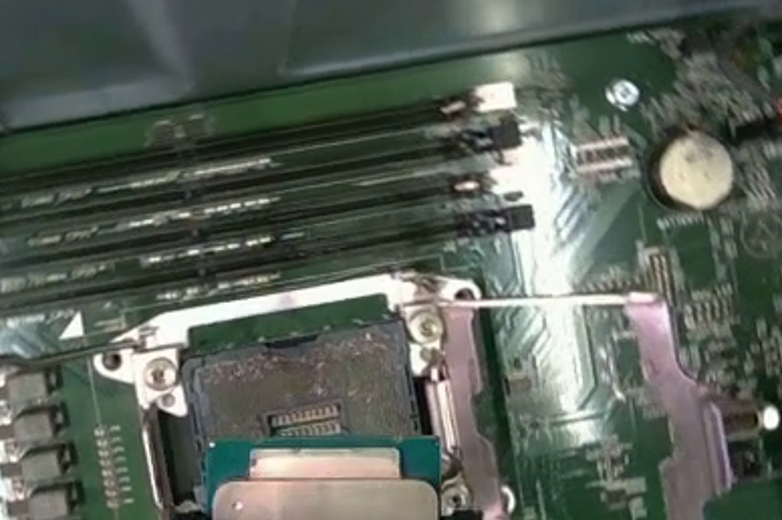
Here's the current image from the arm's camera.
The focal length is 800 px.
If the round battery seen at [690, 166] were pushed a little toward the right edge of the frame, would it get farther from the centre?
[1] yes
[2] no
[1]
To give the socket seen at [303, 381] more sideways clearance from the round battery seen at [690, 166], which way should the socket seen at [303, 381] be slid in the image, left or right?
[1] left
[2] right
[1]
